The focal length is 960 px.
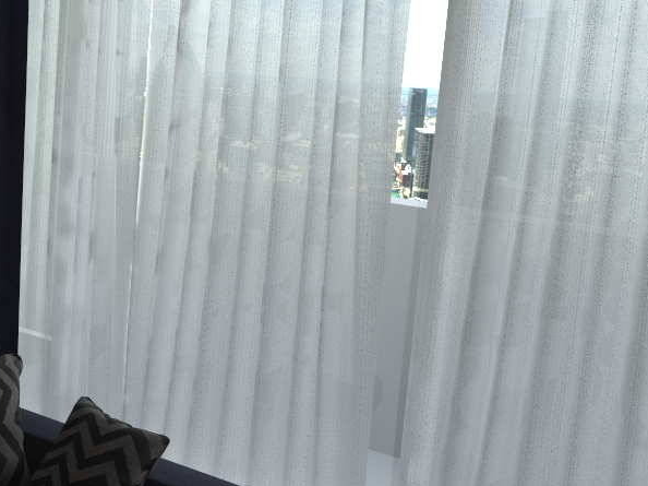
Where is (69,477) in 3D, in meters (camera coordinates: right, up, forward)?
(-0.80, -0.74, 2.99)

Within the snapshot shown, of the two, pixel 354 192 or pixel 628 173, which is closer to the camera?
pixel 628 173

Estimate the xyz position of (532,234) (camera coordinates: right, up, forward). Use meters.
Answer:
(0.63, 0.03, 3.00)

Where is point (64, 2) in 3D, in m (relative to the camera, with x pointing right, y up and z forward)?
(-1.07, 0.99, 3.87)

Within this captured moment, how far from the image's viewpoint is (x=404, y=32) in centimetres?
319

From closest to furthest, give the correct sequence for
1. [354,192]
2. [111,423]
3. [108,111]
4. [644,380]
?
1. [644,380]
2. [111,423]
3. [354,192]
4. [108,111]

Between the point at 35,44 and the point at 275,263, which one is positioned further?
the point at 35,44

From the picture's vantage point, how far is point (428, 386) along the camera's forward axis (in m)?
3.20

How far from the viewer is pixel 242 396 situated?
12.0 feet

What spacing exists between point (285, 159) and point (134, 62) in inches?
32.8

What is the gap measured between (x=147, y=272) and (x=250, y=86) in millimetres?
874

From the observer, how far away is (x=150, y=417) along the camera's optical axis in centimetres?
385

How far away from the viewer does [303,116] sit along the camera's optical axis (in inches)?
135

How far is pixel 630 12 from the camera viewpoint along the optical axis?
2.79 metres

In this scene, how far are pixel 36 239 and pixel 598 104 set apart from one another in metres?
2.43

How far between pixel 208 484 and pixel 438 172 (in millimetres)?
1258

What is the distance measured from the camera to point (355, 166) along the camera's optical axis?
335cm

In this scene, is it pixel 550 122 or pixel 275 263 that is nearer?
pixel 550 122

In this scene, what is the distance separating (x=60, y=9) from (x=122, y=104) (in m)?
0.50

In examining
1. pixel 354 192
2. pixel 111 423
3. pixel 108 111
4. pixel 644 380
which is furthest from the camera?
pixel 108 111

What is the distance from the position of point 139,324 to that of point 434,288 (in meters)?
1.33

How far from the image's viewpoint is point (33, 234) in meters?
4.11

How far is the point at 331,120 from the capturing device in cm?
338
